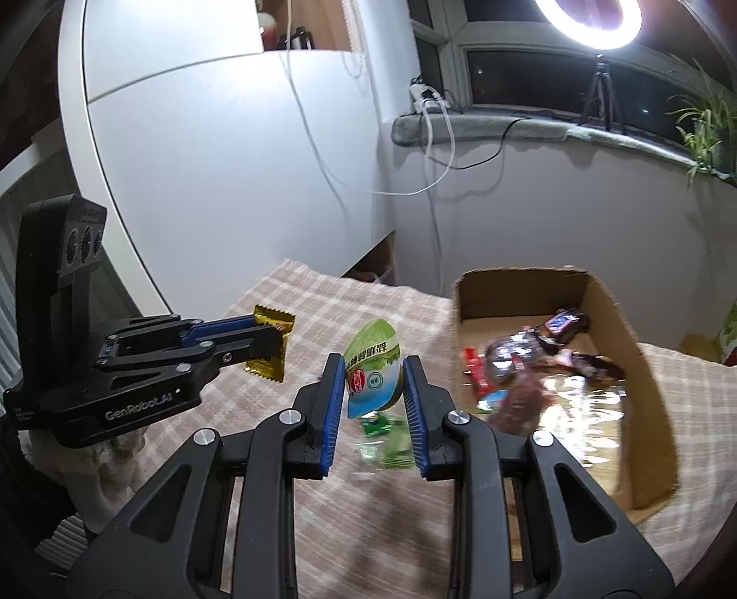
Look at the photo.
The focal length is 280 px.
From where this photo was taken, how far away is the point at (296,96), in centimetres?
roughly 42.9 centimetres
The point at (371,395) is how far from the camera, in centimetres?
roughly 10.9 centimetres
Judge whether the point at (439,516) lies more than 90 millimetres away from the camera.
yep
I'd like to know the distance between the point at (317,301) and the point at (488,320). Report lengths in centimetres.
roughly 22.7 centimetres
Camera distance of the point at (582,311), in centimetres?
roughly 26.0 centimetres
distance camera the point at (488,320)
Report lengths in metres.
roughly 0.301 metres
